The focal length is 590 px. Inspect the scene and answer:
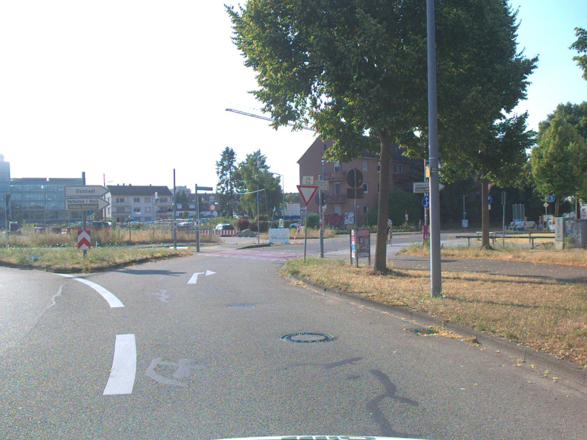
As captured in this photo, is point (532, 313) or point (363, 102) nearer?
point (532, 313)

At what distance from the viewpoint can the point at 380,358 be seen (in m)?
6.72

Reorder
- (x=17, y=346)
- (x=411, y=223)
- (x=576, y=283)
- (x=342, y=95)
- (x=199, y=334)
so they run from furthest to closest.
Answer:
(x=411, y=223), (x=342, y=95), (x=576, y=283), (x=199, y=334), (x=17, y=346)

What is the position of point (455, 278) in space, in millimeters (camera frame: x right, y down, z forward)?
(4011, 1373, 14649)

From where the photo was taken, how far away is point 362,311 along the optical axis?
1029 cm

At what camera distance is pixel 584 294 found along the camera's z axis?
1090 centimetres

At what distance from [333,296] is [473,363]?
6.25 m

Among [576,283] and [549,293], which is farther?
[576,283]

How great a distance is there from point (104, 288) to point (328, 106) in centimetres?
814

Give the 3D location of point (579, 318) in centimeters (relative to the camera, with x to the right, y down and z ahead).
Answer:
(404, 132, 836)

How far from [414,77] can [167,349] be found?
28.5 ft

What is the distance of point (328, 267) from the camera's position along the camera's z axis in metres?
19.2

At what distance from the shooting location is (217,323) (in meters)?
9.07

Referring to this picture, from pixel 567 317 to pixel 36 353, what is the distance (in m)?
7.08

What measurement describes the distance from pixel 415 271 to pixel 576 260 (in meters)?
5.42

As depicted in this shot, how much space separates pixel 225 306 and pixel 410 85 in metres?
6.15

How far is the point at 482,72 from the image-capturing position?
1387 cm

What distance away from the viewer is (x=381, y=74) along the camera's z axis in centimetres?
1337

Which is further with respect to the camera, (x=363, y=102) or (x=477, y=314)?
(x=363, y=102)

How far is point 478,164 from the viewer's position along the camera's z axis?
27.0 metres

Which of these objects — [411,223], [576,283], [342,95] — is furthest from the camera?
[411,223]

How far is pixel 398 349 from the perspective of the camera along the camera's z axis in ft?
23.3

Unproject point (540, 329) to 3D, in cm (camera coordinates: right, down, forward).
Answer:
(318, 134, 760)
